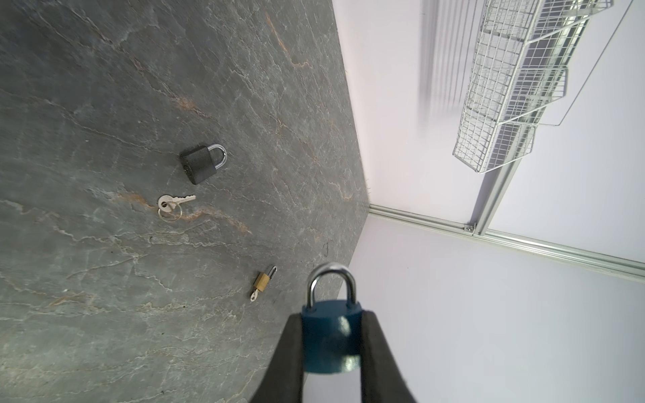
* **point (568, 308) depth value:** 0.646 metres
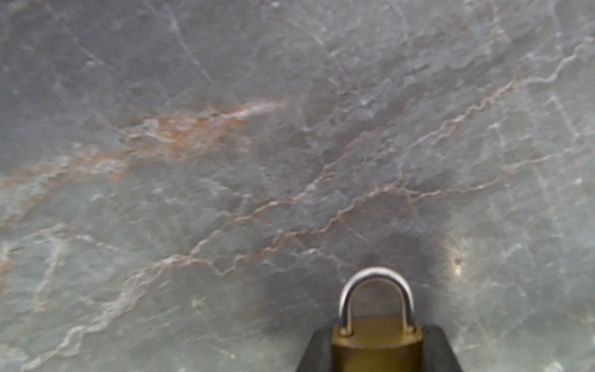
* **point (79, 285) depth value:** 0.109 metres
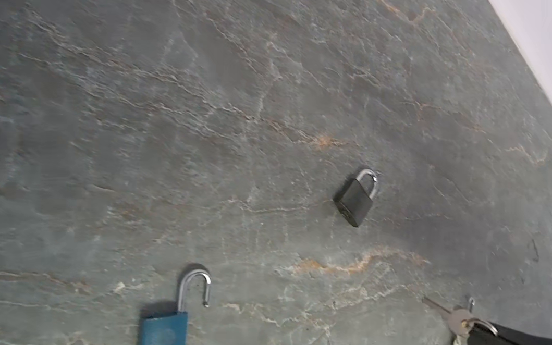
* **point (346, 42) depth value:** 0.335 metres
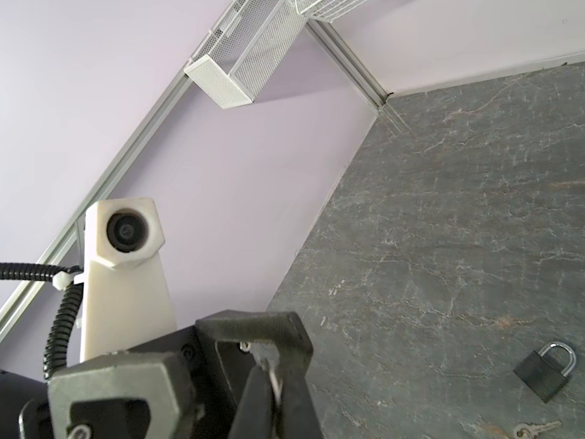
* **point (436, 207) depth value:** 0.549 metres
